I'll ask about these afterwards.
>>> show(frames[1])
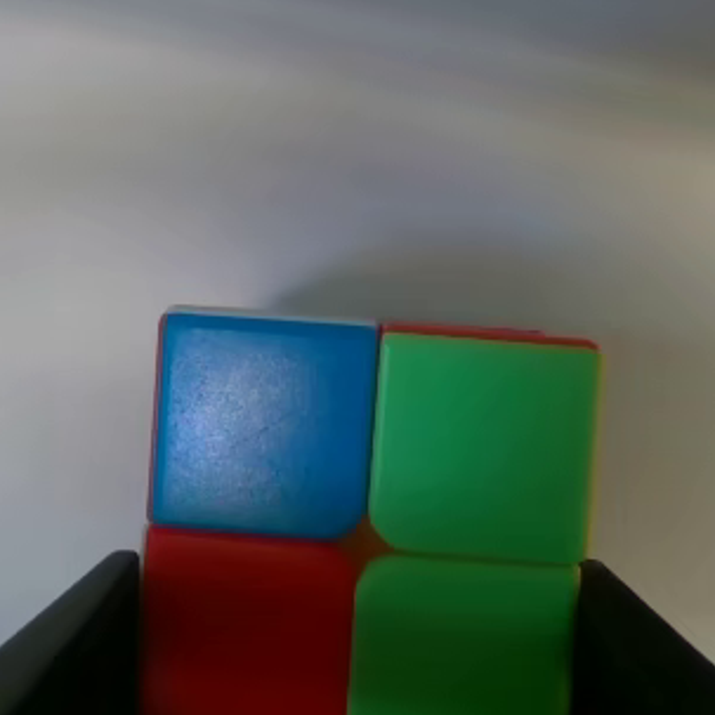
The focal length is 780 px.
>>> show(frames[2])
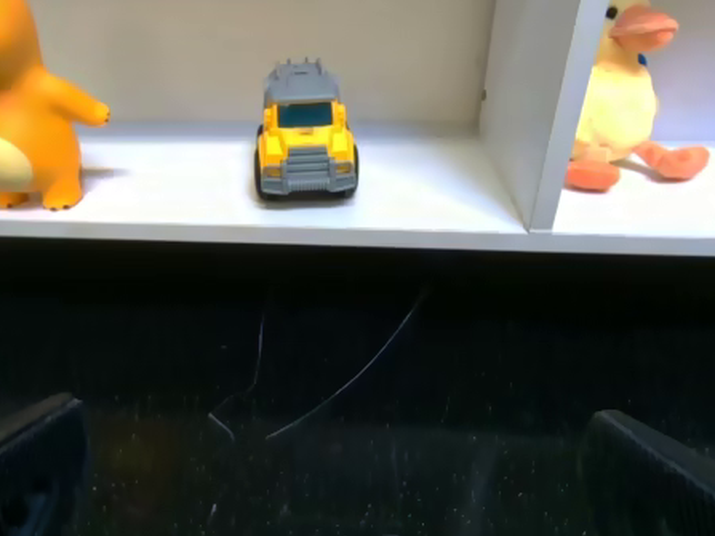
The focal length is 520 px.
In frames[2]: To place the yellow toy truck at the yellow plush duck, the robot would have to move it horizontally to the right in the image.
